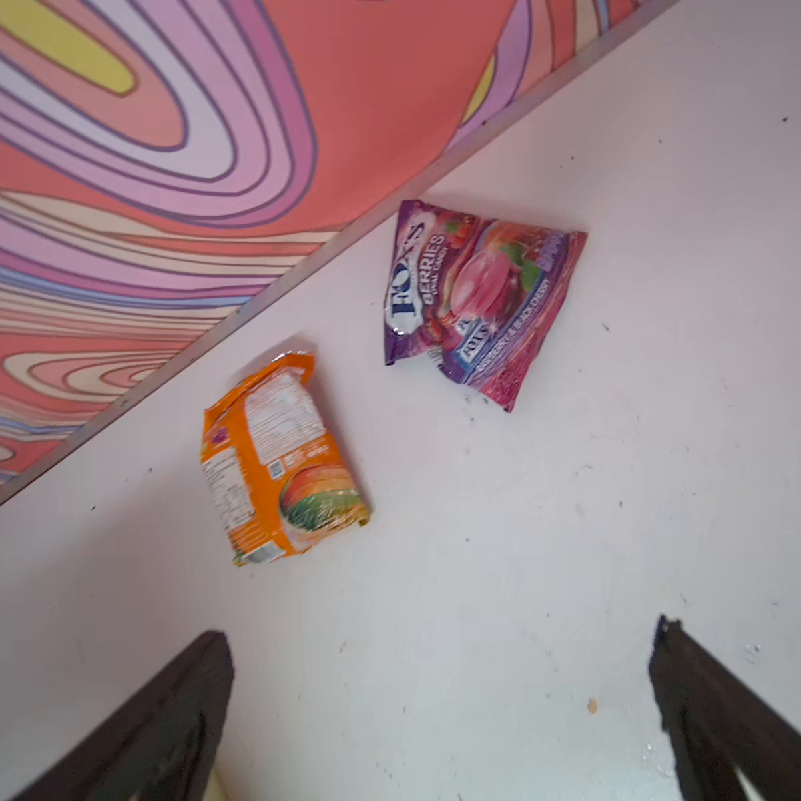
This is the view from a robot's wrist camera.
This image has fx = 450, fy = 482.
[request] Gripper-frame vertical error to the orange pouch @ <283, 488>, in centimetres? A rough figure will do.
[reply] 13 centimeters down
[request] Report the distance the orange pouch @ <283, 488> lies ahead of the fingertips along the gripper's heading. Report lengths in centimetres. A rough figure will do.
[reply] 22 centimeters
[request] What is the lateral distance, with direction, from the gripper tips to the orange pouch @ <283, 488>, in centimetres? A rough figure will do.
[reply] 11 centimeters left
